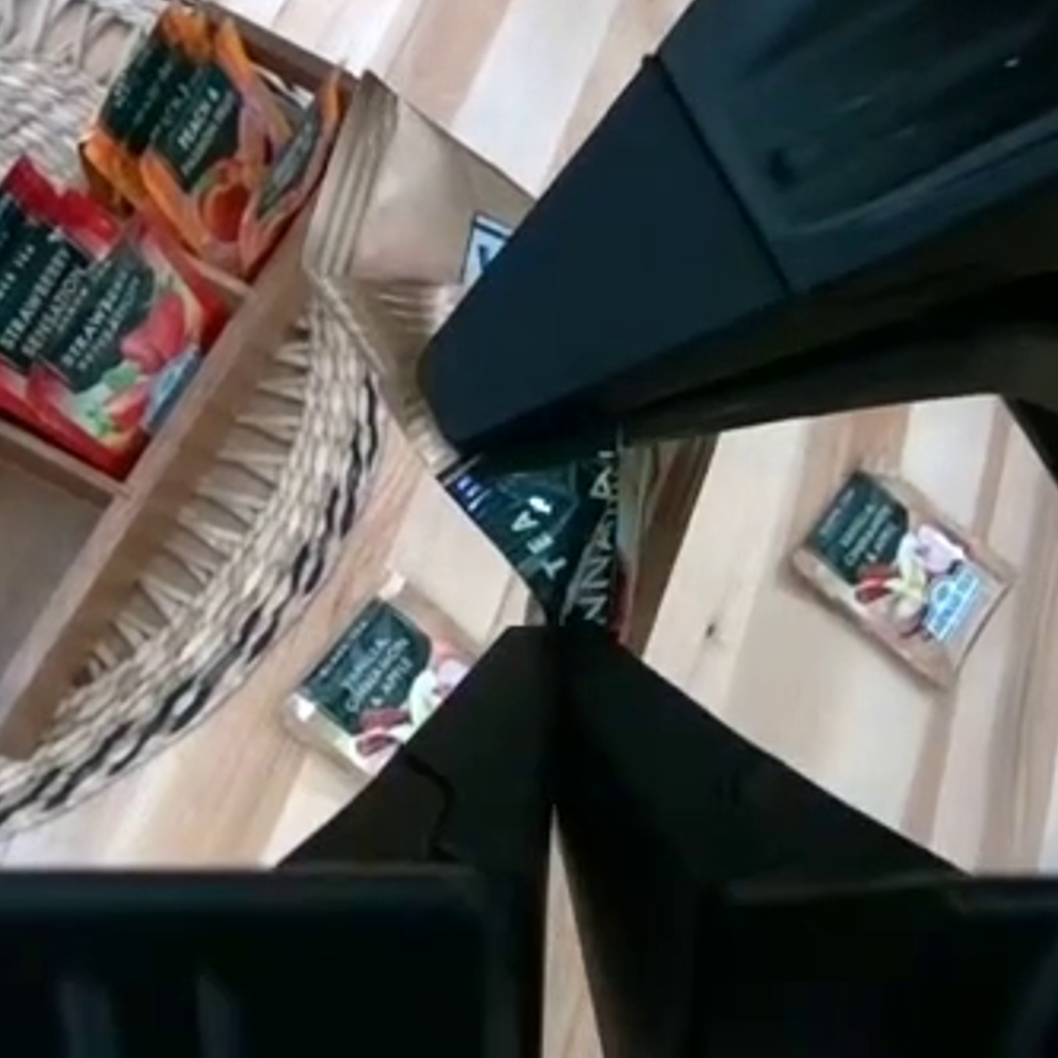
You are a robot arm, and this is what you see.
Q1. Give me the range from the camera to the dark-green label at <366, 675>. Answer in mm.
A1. 352 mm

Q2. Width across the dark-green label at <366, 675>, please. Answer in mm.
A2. 29 mm

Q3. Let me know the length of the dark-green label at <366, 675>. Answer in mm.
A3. 43 mm

